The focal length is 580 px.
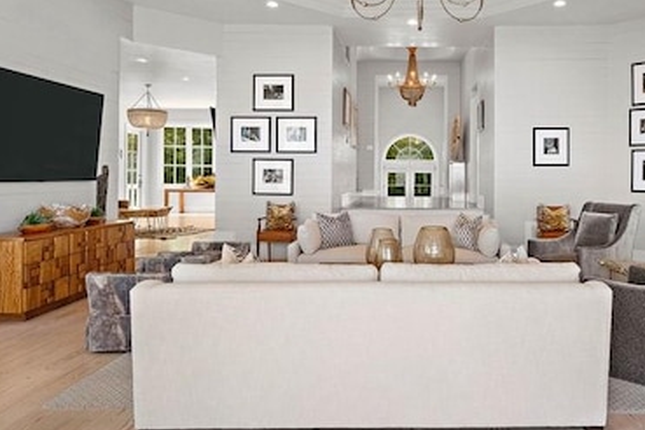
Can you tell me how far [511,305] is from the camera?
103 inches

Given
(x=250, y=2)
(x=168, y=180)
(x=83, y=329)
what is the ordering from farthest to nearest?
1. (x=168, y=180)
2. (x=250, y=2)
3. (x=83, y=329)

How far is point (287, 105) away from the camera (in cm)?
832

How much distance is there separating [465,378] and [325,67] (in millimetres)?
6269

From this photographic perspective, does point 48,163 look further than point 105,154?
No

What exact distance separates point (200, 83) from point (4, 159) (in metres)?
6.35

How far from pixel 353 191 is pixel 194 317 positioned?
319 inches

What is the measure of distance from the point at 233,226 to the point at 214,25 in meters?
2.85

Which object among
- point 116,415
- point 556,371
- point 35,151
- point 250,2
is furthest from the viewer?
point 250,2

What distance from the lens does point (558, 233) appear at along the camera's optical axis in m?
7.24

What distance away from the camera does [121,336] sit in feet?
14.2

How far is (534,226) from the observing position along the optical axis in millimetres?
7919

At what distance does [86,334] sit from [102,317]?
20 centimetres

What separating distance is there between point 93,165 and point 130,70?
4001 millimetres

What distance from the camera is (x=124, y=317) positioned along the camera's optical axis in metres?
4.31

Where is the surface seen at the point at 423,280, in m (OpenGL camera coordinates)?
(0.49, -0.31, -2.77)

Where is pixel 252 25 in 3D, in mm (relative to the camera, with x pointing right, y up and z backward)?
(-964, 2699, -8306)

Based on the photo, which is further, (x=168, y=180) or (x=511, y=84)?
(x=168, y=180)

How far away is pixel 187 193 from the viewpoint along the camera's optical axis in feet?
51.6

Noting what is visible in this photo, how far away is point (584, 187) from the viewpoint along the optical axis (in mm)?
7835

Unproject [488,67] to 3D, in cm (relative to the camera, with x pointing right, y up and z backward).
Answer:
(260, 231, -868)

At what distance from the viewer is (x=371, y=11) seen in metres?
7.35
